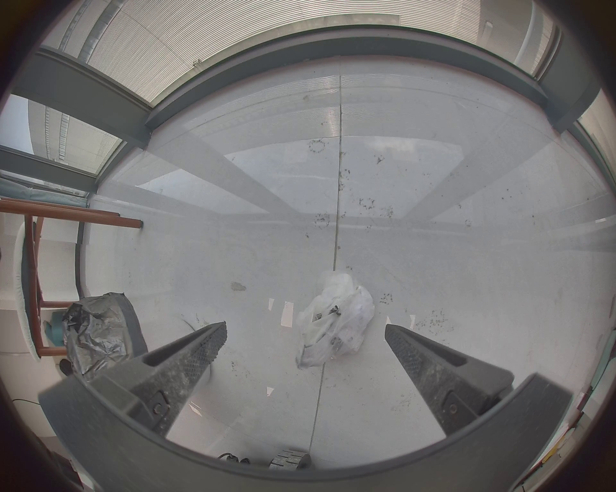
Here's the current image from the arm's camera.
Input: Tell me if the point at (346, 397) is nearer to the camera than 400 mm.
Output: Yep
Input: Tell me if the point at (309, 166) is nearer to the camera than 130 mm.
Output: Nope
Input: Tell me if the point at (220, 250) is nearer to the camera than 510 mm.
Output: Yep
